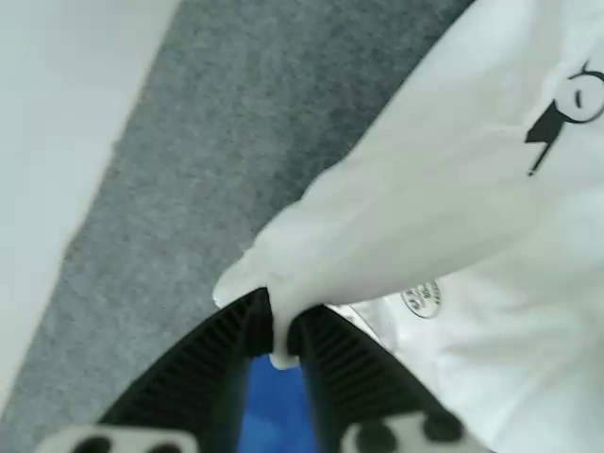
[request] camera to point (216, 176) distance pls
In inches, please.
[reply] 12.9
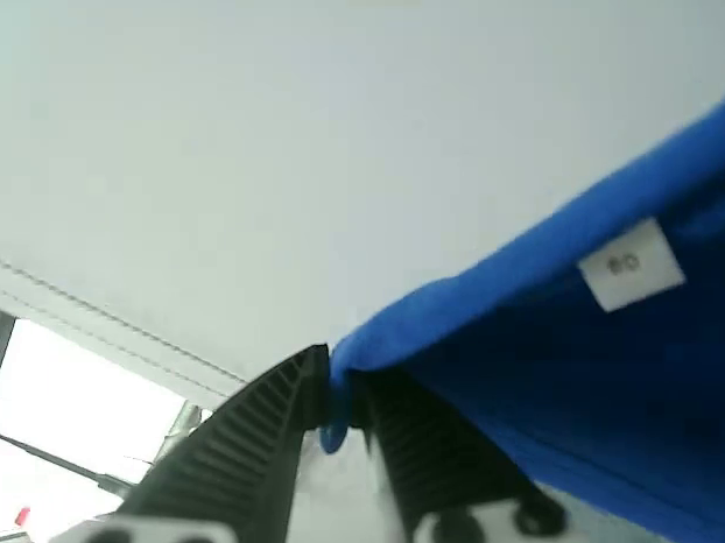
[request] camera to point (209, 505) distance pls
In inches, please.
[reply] 3.2
